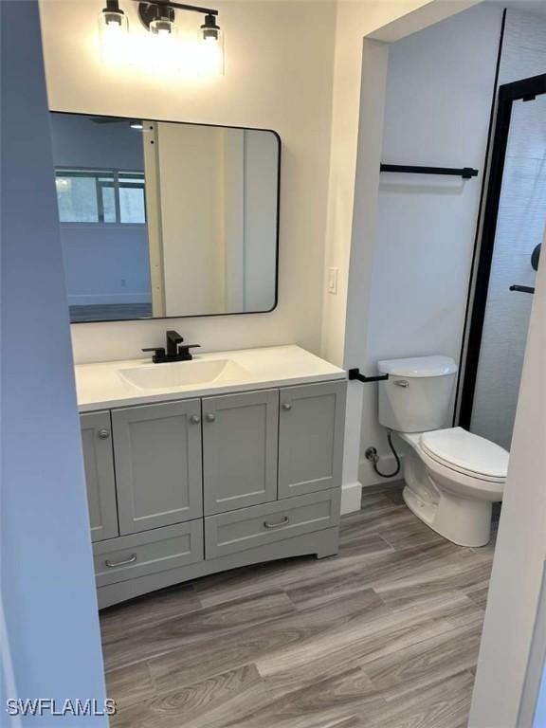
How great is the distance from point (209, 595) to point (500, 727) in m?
1.29

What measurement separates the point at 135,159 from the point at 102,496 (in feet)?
4.26

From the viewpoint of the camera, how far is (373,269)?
8.39ft

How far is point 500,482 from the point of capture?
225cm

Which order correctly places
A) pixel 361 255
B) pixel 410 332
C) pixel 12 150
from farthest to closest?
pixel 410 332 > pixel 361 255 > pixel 12 150

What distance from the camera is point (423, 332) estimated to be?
2.87 m

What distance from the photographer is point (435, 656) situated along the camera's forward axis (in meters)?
1.84

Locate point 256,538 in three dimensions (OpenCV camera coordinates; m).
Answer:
(-0.07, 0.73, 2.17)

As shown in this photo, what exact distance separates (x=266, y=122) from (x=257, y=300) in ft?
2.55

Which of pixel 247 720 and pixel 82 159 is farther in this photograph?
pixel 82 159

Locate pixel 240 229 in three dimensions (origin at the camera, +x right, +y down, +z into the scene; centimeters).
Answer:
(-15, -60, 233)

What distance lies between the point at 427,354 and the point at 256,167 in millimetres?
1394

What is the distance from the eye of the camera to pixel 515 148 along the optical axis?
2.71 meters

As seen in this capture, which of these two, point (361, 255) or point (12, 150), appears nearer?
point (12, 150)

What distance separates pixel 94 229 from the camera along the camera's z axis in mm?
2037

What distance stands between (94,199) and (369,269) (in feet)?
4.04

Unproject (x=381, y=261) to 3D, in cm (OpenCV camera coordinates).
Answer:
(56, -53, 265)

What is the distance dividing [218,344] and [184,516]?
0.80 meters

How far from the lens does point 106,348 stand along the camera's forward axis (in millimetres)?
2209

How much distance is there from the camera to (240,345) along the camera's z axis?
247 centimetres

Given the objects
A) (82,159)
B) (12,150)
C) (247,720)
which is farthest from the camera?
(82,159)

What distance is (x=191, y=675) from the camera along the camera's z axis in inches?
68.8

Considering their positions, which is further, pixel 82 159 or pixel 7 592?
pixel 82 159
